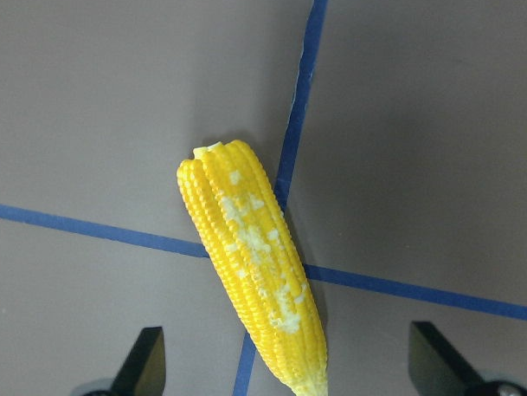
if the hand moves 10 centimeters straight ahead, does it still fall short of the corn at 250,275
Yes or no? No
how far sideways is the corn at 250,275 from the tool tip Left: 1.4 centimeters
